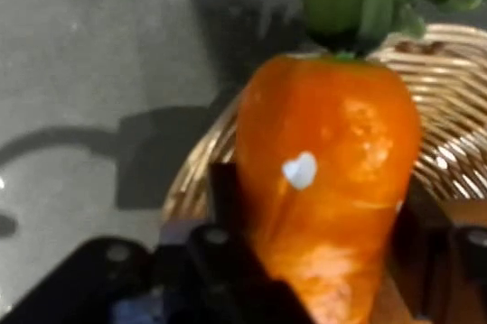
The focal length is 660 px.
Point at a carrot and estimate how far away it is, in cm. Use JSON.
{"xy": [326, 115], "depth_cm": 13.4}
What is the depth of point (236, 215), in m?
0.14
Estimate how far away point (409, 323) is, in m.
0.16
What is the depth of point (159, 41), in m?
0.21
